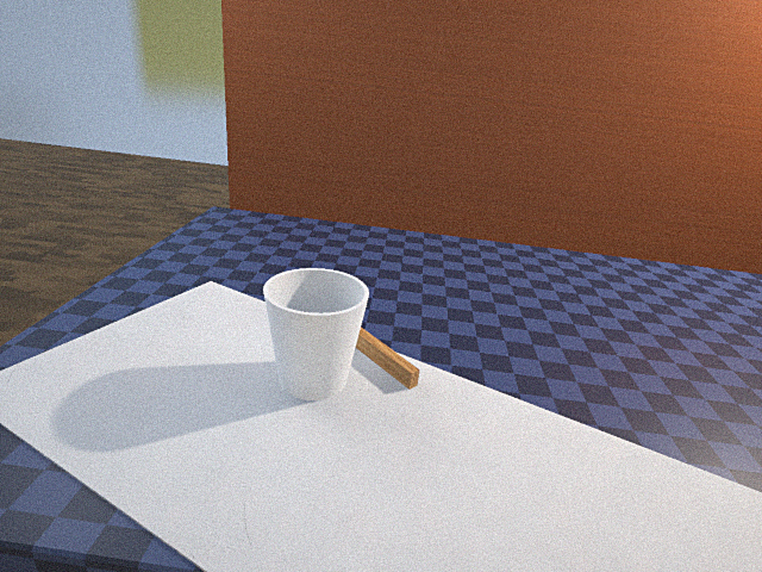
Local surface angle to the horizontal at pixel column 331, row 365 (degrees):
82°
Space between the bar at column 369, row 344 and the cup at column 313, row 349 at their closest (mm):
28mm
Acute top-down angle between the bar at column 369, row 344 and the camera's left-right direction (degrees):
50°
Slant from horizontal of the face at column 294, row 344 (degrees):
82°
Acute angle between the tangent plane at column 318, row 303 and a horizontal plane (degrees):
81°
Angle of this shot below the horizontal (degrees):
25°
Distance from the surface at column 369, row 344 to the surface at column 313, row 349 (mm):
90mm
